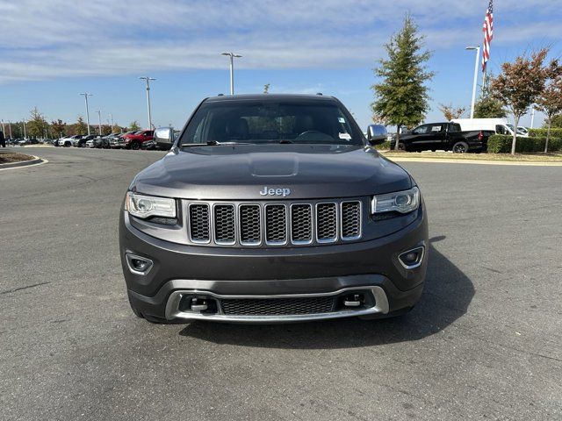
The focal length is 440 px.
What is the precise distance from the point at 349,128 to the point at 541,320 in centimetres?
226

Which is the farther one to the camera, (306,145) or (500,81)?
(500,81)

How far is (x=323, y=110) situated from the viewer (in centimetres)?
441

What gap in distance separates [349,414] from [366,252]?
2.79ft

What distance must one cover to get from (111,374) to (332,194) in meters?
1.68

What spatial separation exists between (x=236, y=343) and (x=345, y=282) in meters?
0.94

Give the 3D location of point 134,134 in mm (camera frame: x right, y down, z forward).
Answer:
(-12635, -6564, 38219)

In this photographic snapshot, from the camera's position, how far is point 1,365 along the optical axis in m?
2.73

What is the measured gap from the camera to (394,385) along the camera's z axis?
2.48 m

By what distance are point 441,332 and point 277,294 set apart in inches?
53.1

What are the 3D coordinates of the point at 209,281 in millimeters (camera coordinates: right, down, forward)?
(-400, 395, 2469)

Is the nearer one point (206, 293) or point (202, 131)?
point (206, 293)

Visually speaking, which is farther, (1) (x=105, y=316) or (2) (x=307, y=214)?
(1) (x=105, y=316)

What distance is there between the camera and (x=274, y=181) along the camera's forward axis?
255 cm

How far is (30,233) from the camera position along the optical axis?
6047 millimetres

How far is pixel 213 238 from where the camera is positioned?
2.52 metres

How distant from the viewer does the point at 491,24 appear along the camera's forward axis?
30.8 meters

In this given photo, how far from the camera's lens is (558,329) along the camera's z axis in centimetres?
316

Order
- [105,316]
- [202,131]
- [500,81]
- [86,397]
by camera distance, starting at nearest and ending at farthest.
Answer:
[86,397] → [105,316] → [202,131] → [500,81]

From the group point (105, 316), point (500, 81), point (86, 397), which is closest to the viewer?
point (86, 397)

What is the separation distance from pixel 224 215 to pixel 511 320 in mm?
2322

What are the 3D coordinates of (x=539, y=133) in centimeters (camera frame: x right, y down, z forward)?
(1966, -584, 3362)

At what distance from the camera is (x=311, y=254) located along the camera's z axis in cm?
247
